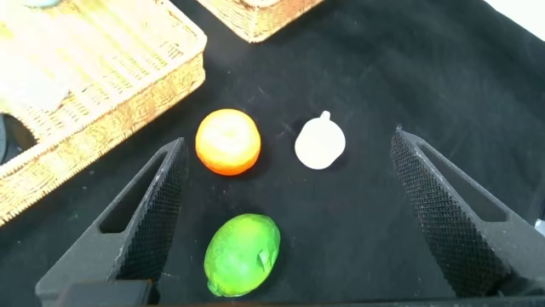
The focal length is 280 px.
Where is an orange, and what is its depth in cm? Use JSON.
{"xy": [227, 140], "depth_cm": 29.1}
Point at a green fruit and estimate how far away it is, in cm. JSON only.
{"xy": [241, 256], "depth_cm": 23.8}
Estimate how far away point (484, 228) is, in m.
0.073
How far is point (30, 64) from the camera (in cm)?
33.2
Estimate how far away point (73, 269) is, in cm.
6.5
